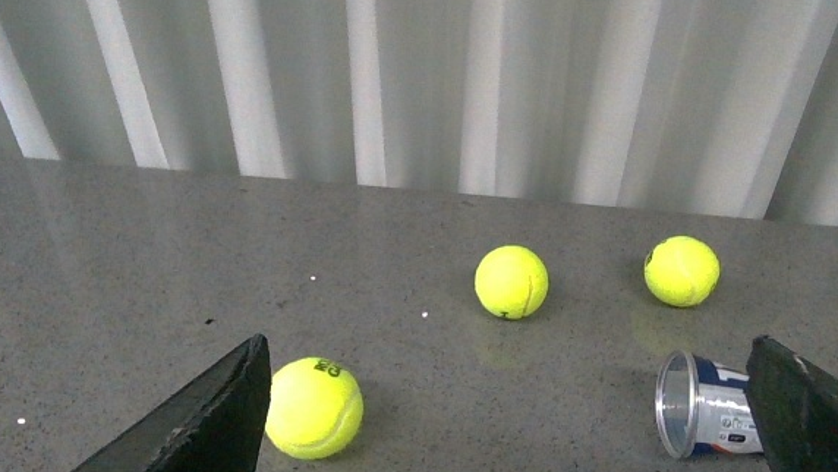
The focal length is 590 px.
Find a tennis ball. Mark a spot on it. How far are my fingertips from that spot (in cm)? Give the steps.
Where the fingertips would meet: pixel (501, 362), depth ~ 10.2 cm
Tennis ball: pixel (315, 402), depth ~ 38.0 cm
Ahead = object depth - fingertip depth = 38.0 - 10.2 = 27.8 cm
Right of the fingertips ~ -9.7 cm
Down from the fingertips ~ 8.5 cm
Distance = sqrt(ahead**2 + right**2 + down**2) = sqrt(27.8**2 + (-9.7)**2 + 8.5**2) = 30.6 cm
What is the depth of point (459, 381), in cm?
47.6
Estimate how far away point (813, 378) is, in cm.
8.7
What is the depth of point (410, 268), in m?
0.611
